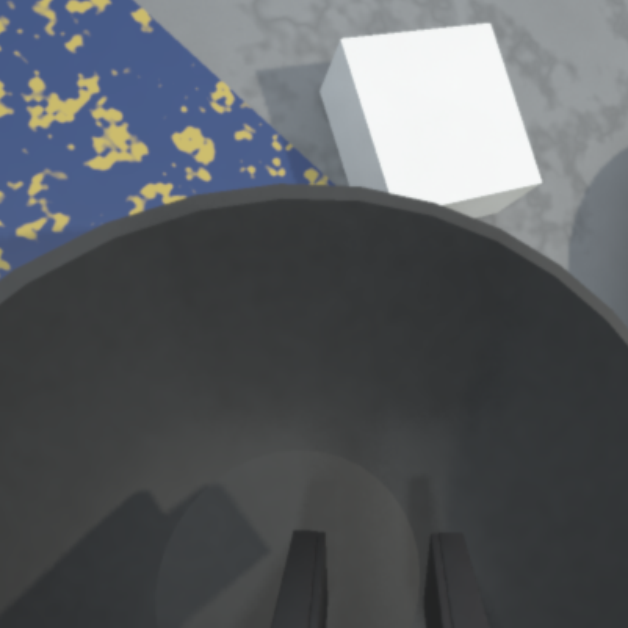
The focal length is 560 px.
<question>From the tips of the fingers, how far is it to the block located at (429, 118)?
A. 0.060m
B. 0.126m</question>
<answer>B</answer>
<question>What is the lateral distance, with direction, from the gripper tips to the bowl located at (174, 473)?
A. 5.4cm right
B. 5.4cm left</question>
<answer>B</answer>
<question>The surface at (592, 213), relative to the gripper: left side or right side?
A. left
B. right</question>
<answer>B</answer>
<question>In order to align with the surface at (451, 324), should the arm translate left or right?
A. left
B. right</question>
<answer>B</answer>
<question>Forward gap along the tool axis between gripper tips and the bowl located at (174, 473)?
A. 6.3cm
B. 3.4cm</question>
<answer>B</answer>
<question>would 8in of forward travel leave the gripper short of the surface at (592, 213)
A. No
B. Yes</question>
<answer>A</answer>
